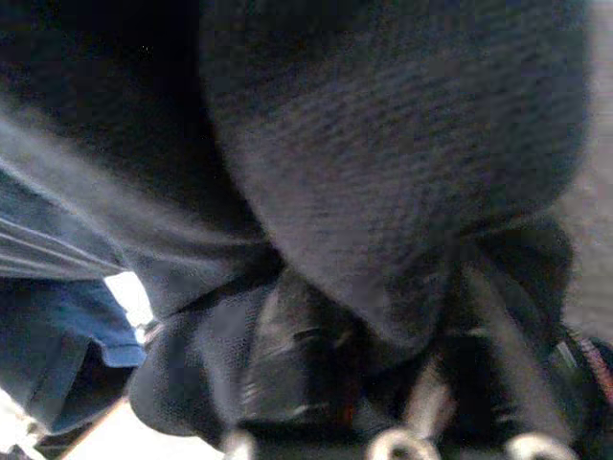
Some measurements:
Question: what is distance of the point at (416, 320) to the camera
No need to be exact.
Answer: About 6 centimeters

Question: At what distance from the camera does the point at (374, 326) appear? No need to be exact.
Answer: About 6 centimeters

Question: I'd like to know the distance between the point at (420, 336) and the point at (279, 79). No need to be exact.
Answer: About 4 centimeters

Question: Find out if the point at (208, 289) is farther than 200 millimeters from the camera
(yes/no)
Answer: No

